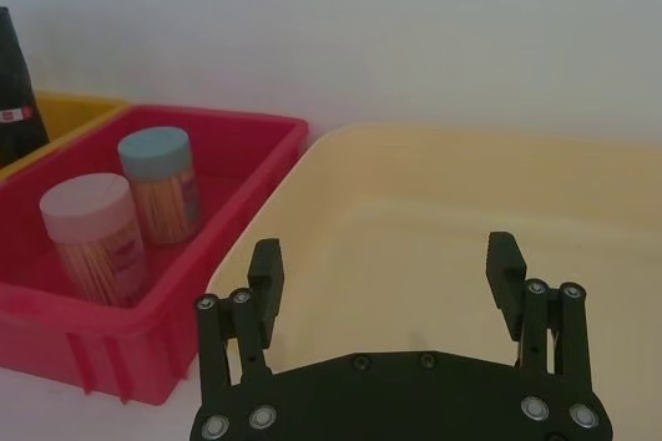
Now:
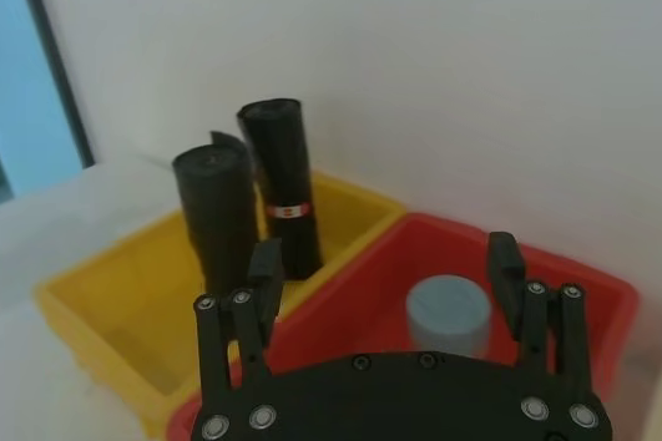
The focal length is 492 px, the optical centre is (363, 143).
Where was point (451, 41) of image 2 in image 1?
out of view
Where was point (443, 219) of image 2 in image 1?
[164, 106]
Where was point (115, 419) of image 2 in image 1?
out of view
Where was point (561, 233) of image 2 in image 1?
[253, 95]
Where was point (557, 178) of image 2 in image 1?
[242, 50]
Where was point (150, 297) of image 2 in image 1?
out of view
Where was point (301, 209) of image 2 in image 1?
[22, 113]
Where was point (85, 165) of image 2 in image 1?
out of view
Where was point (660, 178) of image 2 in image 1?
[306, 35]
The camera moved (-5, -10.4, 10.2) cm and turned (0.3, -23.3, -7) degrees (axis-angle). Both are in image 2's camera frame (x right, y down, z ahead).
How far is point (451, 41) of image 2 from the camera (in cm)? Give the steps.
Match in image 1: out of view, so can't triangulate
Estimated depth ≈ 34.1 cm
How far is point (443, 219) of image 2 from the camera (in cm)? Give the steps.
Match in image 1: (164, 106)
Lens distortion: small
Without the rotation = (164, 106) rotated by (-0.3, 23.3, 7) degrees = (379, 101)
Parallax in y = 101 - 219 = -118 px
Pixels from centre = 101 - 143 = -42 px
Depth = (focal length · move down - pixels from centre · move ahead) / parallax = (492 · (-10.4) - (-42) · 10.2) / (-118) = (-5116.8 - (-428.4)) / (-118) = -4688.4 / (-118) = 39.7 cm
